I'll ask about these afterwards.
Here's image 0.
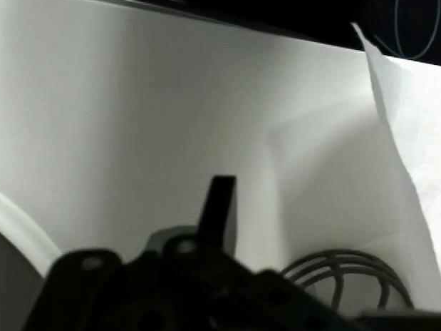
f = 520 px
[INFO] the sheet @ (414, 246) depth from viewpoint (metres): 0.478
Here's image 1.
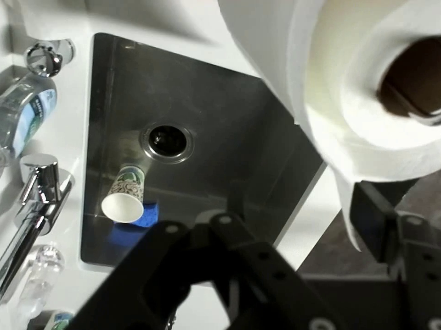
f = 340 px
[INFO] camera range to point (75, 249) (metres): 0.727
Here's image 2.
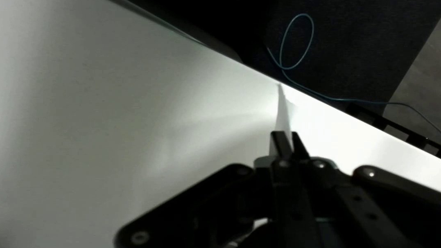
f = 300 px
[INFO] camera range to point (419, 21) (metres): 1.307
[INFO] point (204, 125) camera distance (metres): 0.305
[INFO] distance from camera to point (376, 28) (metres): 1.261
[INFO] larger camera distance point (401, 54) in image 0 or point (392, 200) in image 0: point (401, 54) in image 0
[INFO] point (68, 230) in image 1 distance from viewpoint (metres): 0.688
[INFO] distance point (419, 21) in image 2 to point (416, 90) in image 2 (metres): 0.329
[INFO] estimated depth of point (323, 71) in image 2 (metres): 1.269
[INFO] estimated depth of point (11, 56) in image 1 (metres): 0.435
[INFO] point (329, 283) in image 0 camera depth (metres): 0.483
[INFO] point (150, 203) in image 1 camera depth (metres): 0.822
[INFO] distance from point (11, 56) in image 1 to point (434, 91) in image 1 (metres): 0.470
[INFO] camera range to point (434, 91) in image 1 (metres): 0.148
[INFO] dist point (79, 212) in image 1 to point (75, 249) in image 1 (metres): 0.121
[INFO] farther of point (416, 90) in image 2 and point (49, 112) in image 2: point (416, 90) in image 2
